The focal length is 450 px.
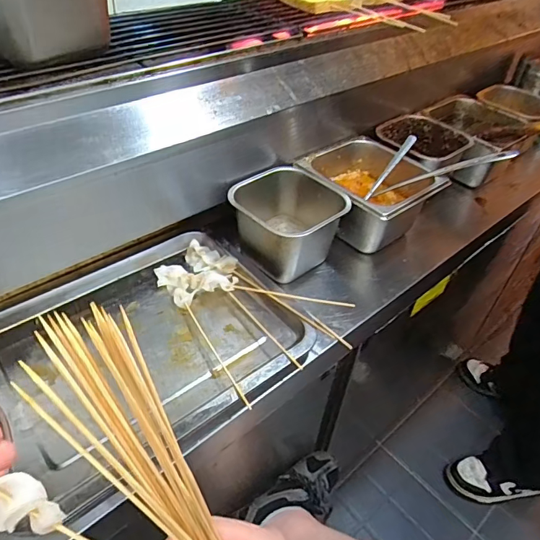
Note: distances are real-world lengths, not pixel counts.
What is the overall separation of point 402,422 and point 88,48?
1.161m

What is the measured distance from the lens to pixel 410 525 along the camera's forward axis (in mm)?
1069

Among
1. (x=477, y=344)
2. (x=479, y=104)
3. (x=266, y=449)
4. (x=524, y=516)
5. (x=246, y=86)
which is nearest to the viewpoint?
(x=246, y=86)

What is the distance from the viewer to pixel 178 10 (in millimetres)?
671

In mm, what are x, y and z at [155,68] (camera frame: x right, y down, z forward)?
(-132, -233, 522)

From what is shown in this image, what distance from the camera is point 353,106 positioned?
2.366 feet

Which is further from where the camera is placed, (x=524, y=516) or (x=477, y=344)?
(x=477, y=344)

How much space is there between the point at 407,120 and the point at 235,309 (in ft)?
1.547

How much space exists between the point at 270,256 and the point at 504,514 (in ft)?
3.136

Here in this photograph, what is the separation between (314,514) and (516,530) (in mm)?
715

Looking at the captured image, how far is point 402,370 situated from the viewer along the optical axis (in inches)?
53.11

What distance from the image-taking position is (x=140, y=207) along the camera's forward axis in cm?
69.3

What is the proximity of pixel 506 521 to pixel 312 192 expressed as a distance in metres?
0.969

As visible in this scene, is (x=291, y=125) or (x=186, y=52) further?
(x=291, y=125)

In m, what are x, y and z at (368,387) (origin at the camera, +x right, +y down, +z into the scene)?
(0.279, 0.335, 1.286)

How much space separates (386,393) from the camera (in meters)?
1.295

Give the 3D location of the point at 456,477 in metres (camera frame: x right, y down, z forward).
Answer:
(0.466, 0.517, 1.128)

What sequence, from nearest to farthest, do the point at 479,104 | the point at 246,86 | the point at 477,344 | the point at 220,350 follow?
the point at 220,350 < the point at 246,86 < the point at 479,104 < the point at 477,344

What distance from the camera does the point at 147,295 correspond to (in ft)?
1.844

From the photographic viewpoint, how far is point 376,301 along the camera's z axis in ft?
1.966

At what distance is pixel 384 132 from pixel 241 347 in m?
0.452

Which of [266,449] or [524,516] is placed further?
[524,516]

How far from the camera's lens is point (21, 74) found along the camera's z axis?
0.469 m
